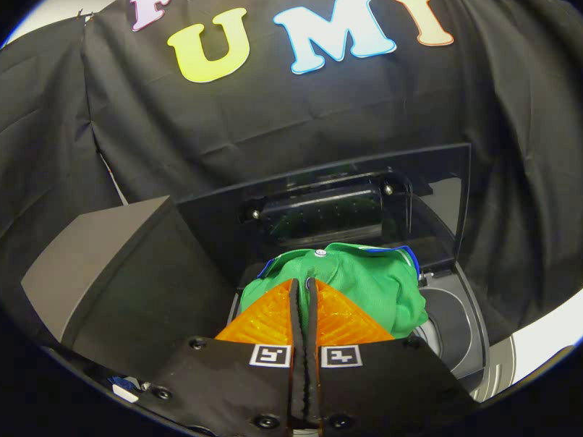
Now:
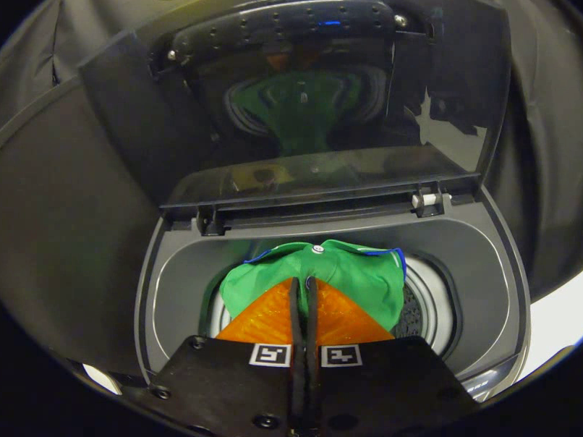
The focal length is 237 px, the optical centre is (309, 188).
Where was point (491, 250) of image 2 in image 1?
[461, 308]
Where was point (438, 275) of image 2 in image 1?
[432, 325]
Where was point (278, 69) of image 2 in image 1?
[319, 222]
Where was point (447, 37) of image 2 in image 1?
[420, 187]
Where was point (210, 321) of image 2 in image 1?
hidden
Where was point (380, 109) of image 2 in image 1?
[378, 236]
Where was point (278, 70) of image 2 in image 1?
[319, 222]
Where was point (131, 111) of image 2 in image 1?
[221, 233]
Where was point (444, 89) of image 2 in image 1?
[418, 218]
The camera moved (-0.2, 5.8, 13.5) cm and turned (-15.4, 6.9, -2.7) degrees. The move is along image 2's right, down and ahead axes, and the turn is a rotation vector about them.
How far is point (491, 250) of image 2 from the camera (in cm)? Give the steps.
Match in image 1: (461, 308)
Lens distortion: too large to triangulate
Estimated depth: about 16.7 cm
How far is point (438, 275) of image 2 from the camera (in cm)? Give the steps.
Match in image 1: (432, 325)
Lens distortion: too large to triangulate
Estimated depth: about 22.4 cm
